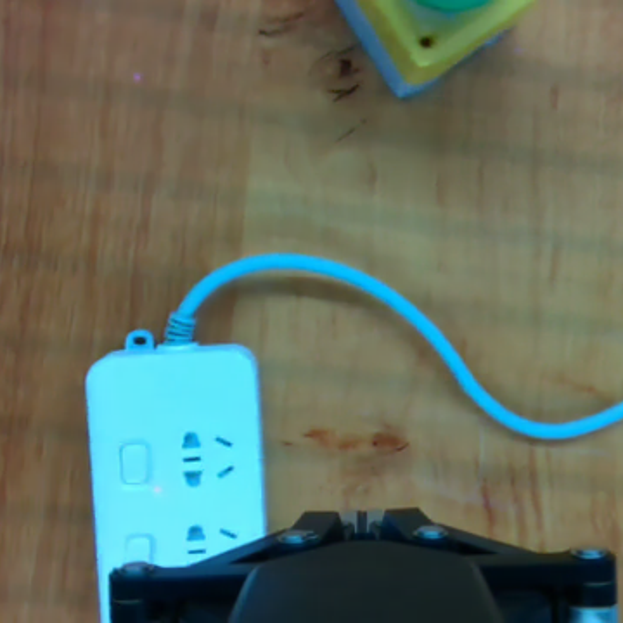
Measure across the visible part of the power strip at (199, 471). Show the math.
Actual size ≈ 7.5 cm
Endpoints: (91, 478), (262, 468)
Size in pixels = sqrt((262 - 91)^2 + (478 - 468)^2) = 171 px
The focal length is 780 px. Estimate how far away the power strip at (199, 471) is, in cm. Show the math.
Depth = focal length * actual size / size in pixels = 780 * 7.5 / 171 = 34.2 cm
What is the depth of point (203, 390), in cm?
35.3
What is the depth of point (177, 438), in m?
0.352
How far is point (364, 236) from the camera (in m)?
0.383
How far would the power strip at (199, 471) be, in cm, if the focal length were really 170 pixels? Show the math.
Depth = focal length * actual size / size in pixels = 170 * 7.5 / 171 = 7.5 cm
